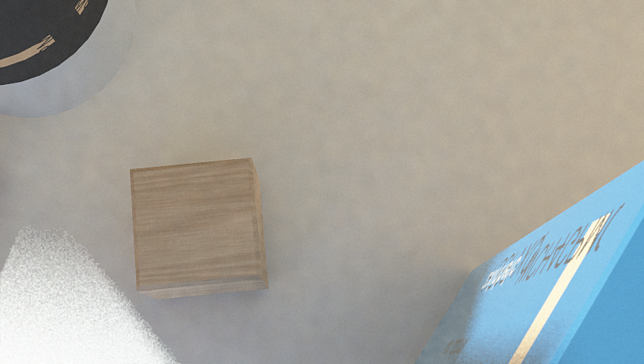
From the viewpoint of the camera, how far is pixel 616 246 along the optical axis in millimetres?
133

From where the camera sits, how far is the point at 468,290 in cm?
29.7

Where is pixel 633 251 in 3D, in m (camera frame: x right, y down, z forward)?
(0.044, 0.010, 0.131)

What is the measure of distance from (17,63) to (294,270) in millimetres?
117

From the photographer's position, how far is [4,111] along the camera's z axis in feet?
1.095

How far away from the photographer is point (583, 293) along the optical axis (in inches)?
5.29

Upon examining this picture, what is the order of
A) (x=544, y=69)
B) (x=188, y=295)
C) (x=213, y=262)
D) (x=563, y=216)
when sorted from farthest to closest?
(x=544, y=69) > (x=188, y=295) > (x=213, y=262) > (x=563, y=216)

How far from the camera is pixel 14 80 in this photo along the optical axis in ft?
0.978

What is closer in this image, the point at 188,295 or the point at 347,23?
the point at 188,295

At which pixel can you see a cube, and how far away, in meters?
(198, 229), 0.292 meters

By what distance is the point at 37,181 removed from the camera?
335mm

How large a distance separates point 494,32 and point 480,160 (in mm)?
50

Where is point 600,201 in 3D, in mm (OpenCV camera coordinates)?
(50, 4, 167)

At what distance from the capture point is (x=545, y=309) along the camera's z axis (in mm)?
155

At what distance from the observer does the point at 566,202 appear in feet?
1.094

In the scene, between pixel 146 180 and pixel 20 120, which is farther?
pixel 20 120

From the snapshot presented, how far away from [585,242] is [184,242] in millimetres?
161

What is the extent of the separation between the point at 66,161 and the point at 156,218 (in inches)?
2.48
